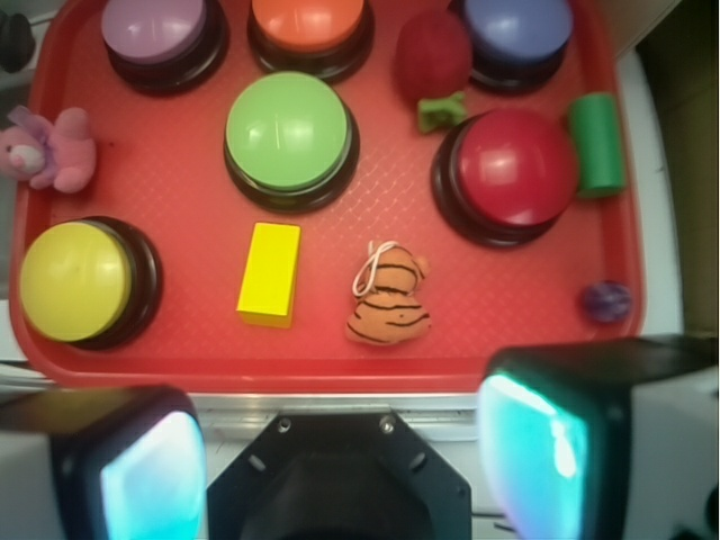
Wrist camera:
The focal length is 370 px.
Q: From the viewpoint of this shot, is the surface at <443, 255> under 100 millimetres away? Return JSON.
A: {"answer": false}
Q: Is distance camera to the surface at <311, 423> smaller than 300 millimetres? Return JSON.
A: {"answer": true}
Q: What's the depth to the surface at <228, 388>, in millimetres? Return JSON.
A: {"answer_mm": 238}
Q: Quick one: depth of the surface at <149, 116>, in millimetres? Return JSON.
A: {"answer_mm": 265}
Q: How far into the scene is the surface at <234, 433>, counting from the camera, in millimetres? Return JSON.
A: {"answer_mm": 247}
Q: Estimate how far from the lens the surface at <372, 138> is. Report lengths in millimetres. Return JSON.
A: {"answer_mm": 258}
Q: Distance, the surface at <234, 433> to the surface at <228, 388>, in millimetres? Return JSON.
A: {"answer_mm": 35}
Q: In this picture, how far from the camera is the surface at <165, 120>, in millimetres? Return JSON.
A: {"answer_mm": 264}
